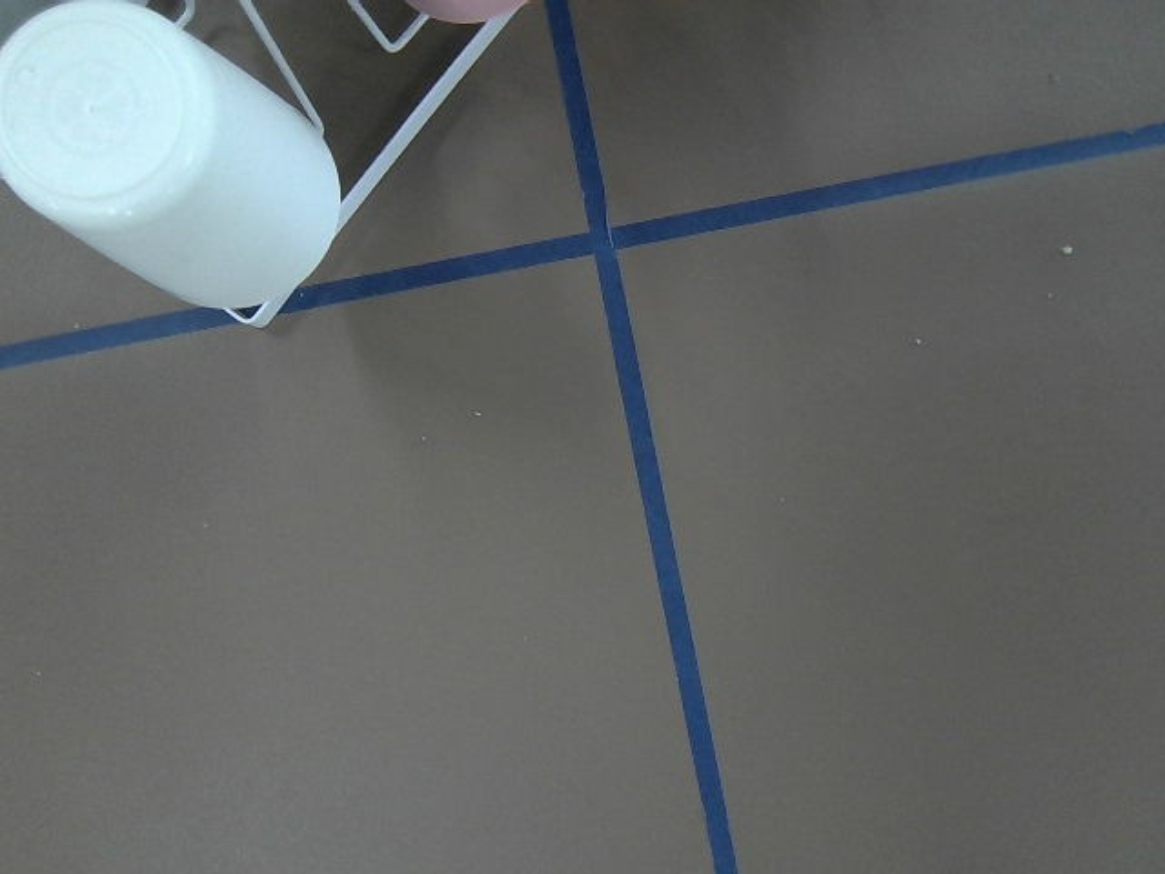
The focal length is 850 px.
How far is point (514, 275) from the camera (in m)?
0.364
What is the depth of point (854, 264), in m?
0.364
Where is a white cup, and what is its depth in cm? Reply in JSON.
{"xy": [142, 144], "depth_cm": 20.2}
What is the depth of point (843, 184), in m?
0.364
